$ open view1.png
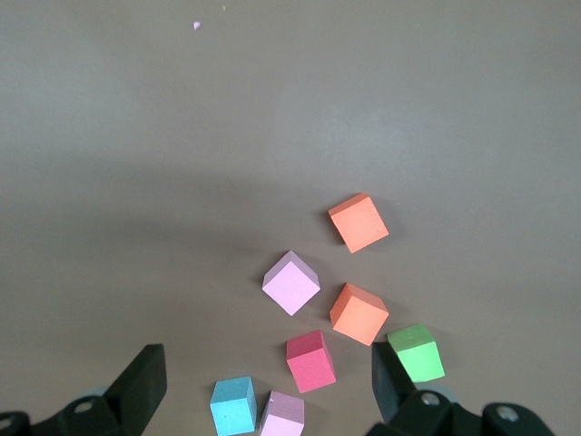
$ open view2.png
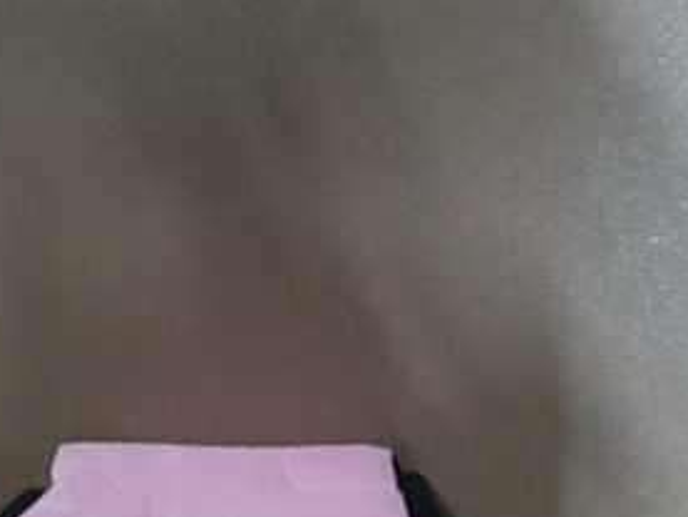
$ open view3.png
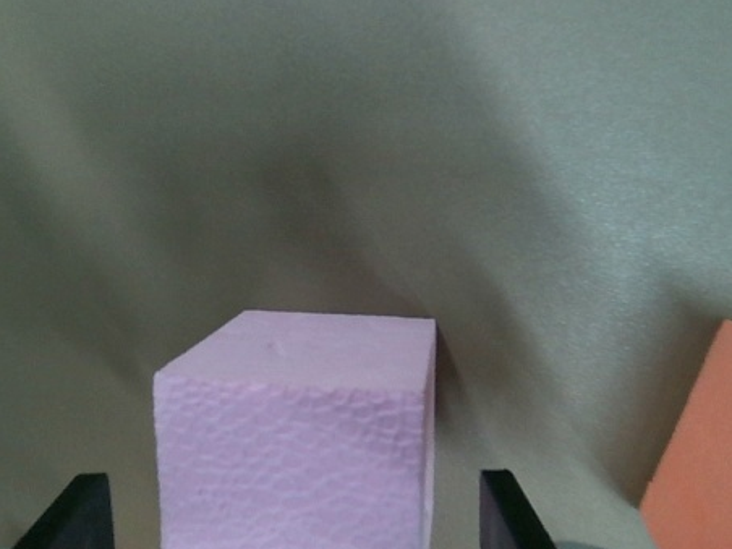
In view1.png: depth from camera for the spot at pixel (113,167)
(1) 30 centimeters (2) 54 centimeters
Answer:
2
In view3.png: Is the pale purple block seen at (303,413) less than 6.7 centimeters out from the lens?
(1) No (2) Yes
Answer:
1
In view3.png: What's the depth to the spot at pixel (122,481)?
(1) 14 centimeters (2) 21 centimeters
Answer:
2
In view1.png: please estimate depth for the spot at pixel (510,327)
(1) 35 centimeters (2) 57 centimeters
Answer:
2
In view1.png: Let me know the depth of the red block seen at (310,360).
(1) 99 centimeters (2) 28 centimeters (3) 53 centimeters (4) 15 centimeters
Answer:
3
